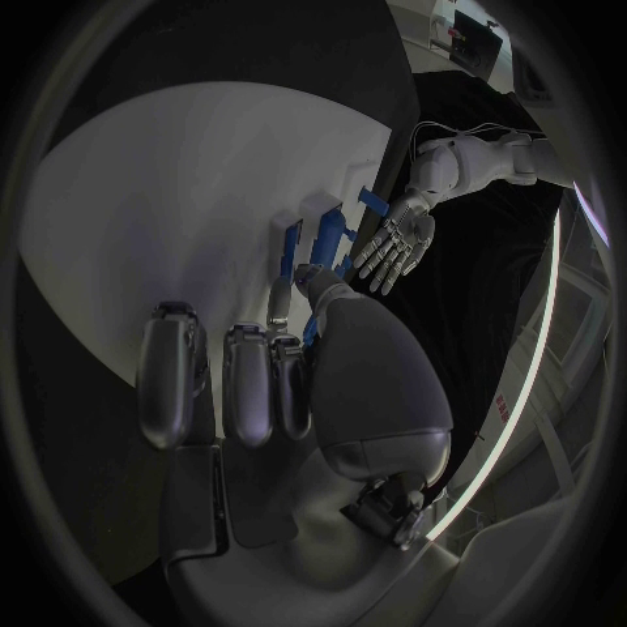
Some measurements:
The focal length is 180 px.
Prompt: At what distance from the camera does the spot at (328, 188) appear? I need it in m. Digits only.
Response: 0.155

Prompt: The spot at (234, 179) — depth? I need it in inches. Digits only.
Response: 2.9

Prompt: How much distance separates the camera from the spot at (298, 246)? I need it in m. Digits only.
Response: 0.139

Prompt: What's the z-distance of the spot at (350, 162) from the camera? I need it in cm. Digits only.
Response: 16.6

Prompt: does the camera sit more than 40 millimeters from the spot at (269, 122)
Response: yes

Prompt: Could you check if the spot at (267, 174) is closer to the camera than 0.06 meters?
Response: no

